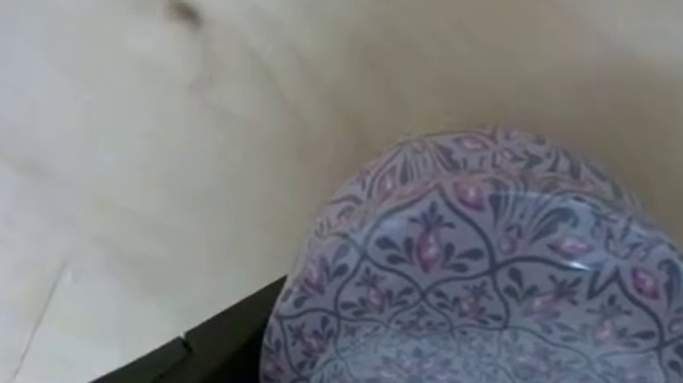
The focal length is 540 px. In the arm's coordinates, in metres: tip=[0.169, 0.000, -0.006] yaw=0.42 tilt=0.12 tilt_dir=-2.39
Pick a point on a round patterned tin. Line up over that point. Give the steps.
Round patterned tin: pixel (494, 310)
Going straight down, the gripper lands at: (468, 290)
Offset right in the picture ≈ 0.003 m
Offset up in the picture ≈ 0.023 m (measured parallel to the ground, though from here the point appears below the landing spot)
Picture right, in the arm's axes = (cos(yaw), sin(yaw)) = (cos(0.42), sin(0.42)) = (0.913, 0.408)
Picture up, in the arm's axes = (-sin(yaw), cos(yaw)) = (-0.408, 0.913)
Move = offset right × picture right + offset up × picture up = 0.003 × (0.913, 0.408) + 0.023 × (-0.408, 0.913) = (-0.007, 0.022) m
Target = tip + move = (0.169, 0.000) + (-0.007, 0.022) = (0.162, 0.022) m
Distance to move = √((-0.007)² + 0.022²) = 0.023 m
Lined up to begin with (within 0.02 m)? 0.023 ≥ 0.02, so no
